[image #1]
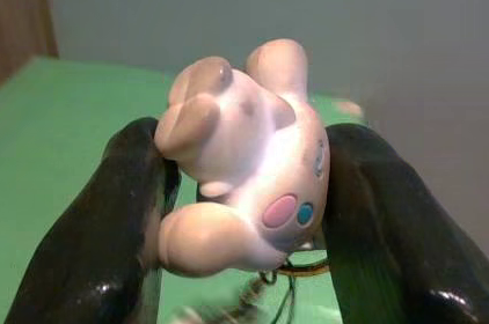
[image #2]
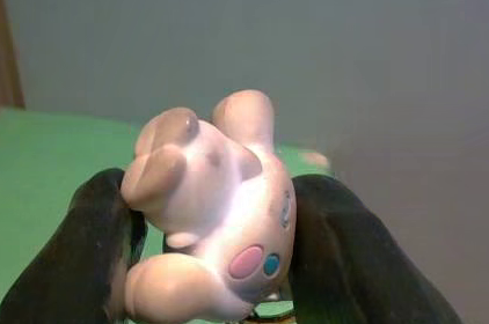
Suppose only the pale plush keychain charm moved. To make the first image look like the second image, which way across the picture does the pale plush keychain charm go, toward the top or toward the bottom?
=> Toward the bottom.
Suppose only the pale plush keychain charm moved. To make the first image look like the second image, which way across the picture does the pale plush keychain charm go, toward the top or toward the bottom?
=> Toward the bottom.
